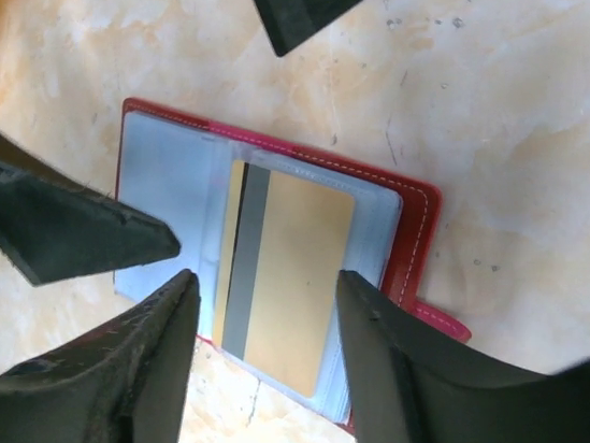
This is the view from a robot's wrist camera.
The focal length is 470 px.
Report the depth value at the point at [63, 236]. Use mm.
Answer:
168 mm.
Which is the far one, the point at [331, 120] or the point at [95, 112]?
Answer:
The point at [95, 112].
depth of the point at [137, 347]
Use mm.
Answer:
87 mm.
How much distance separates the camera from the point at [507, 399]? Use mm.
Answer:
46 mm.
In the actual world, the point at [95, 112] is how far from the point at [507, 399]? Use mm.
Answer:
244 mm.
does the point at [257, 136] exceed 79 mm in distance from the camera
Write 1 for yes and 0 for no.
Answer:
1
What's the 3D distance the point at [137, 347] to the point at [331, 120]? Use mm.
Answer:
109 mm.
